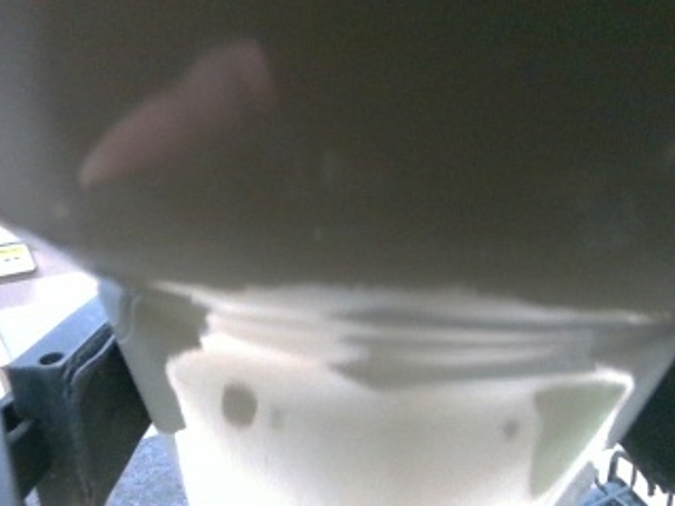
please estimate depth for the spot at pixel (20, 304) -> 1243 millimetres.
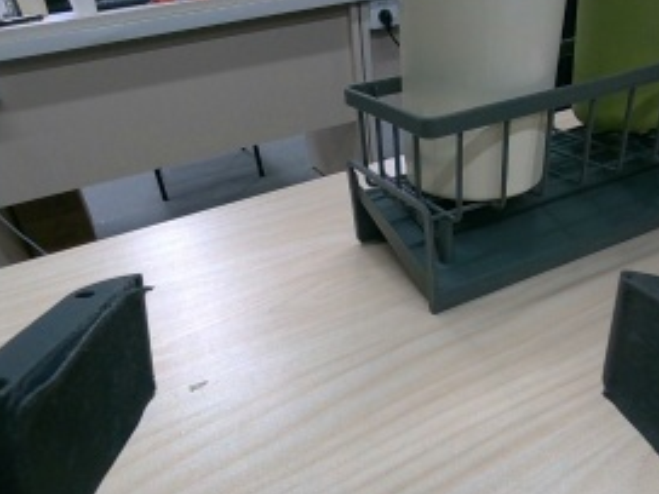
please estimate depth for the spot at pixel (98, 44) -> 1291 millimetres.
